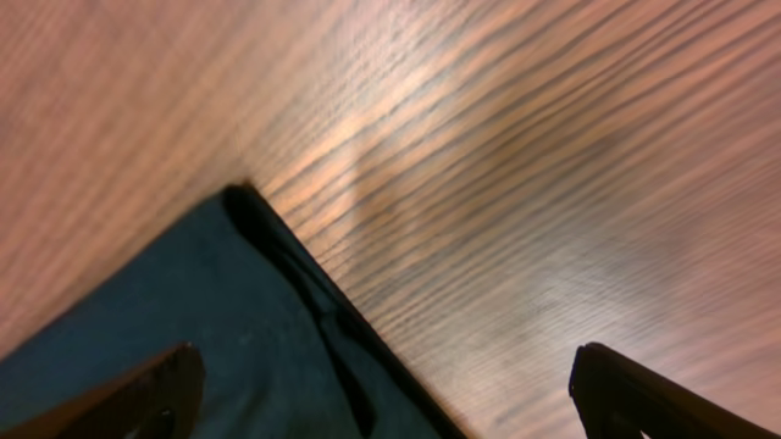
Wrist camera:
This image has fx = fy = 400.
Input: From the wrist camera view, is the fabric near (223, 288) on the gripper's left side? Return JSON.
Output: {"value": true}
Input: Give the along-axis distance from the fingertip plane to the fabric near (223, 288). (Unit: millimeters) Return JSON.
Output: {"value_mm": 106}
